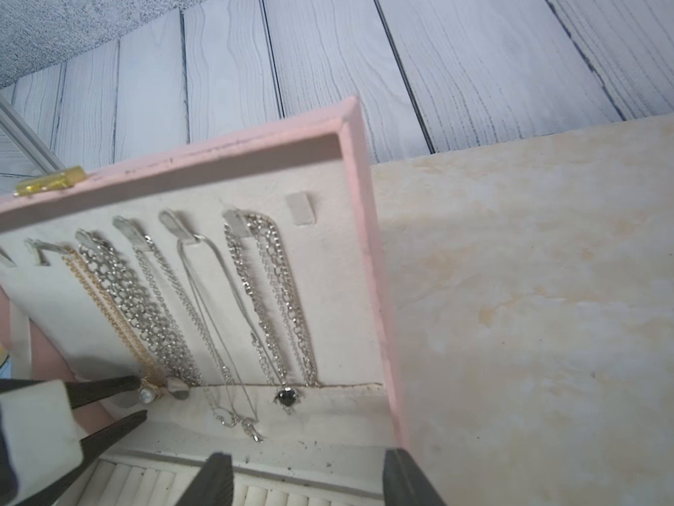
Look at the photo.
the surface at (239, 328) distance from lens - 0.171 metres
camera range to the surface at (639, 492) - 0.206 metres
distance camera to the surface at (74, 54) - 0.533 metres
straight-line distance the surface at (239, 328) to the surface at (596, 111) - 0.472 metres
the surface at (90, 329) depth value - 0.180 metres
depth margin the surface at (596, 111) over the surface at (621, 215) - 0.081 metres
